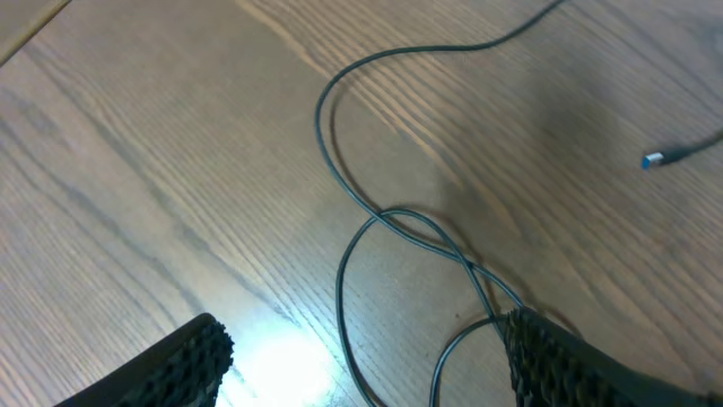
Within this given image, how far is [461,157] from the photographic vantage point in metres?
0.32

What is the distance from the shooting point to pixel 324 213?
32.6 cm

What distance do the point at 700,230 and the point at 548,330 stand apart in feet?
1.03

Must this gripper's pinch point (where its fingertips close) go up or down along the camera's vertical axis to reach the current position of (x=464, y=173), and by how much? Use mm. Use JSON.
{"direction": "up", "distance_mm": 60}

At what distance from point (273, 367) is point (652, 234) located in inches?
12.98

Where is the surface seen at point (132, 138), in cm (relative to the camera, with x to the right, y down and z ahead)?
(-22.9, -6.5, 36.0)

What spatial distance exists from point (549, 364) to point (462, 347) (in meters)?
0.24

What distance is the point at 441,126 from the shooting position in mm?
330

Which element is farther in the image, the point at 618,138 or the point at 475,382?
the point at 618,138

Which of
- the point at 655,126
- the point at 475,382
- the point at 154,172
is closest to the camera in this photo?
the point at 475,382

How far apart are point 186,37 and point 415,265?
0.32 metres

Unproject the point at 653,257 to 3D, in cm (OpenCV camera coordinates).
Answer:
(23.3, 4.3, 29.2)

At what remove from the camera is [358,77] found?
34.7cm

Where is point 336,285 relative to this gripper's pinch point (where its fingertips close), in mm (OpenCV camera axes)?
(-23, 35, 217)

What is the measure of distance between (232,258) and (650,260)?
13.75 inches

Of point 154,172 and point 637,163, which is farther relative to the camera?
point 154,172

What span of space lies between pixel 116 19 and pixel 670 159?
55.1cm

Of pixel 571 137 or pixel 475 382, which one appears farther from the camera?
pixel 571 137

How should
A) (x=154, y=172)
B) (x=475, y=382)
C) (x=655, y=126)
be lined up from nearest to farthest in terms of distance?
(x=475, y=382)
(x=655, y=126)
(x=154, y=172)

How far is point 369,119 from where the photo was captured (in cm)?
33.8

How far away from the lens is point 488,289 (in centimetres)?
30.0

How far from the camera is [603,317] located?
287 mm

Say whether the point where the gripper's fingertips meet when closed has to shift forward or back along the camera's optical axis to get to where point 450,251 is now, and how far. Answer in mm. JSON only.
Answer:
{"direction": "forward", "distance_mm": 213}

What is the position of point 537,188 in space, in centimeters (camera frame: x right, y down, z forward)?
(14.7, -1.3, 31.1)

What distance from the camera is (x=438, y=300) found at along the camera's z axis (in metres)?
0.30

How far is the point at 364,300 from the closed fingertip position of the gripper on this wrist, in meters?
0.22

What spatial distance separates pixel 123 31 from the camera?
0.38 meters
